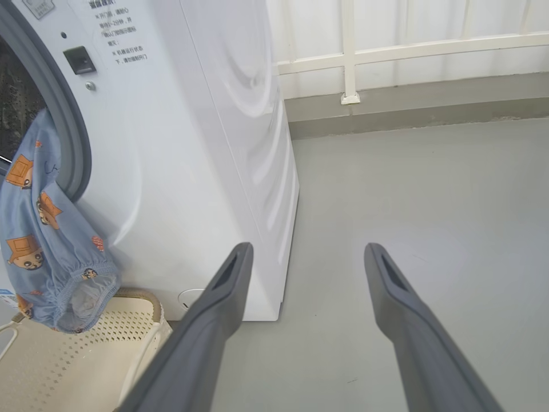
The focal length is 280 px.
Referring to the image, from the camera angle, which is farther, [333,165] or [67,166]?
[333,165]

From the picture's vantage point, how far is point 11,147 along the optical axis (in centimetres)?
46.6

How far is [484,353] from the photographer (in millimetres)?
361

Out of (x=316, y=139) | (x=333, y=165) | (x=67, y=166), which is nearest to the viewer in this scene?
(x=67, y=166)

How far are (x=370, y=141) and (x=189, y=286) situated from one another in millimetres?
750

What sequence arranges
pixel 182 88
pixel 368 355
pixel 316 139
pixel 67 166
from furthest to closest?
1. pixel 316 139
2. pixel 368 355
3. pixel 67 166
4. pixel 182 88

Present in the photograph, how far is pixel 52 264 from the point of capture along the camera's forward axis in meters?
0.383

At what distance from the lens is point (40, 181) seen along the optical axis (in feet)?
1.195

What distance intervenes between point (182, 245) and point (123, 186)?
98 mm

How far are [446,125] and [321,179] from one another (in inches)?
19.68

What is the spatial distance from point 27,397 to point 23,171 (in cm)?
36.7

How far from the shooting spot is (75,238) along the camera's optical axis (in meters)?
0.361

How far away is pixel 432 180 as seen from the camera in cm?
68.4

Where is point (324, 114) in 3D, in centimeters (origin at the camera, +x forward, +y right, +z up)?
(95.8, 17.7, 31.8)

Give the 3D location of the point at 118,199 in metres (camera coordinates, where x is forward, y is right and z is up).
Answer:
(0.354, -0.188, 0.007)

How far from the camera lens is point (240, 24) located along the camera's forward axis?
36.5cm

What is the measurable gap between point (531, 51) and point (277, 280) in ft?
3.911

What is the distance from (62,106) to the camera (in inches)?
11.10

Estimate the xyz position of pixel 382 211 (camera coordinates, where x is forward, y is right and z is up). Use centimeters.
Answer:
(64.0, 25.8, -1.4)

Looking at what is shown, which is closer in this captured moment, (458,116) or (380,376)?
(380,376)

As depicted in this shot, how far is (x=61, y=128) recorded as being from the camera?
29.7 centimetres

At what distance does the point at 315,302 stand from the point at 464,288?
25.6cm

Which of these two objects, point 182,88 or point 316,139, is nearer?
point 182,88
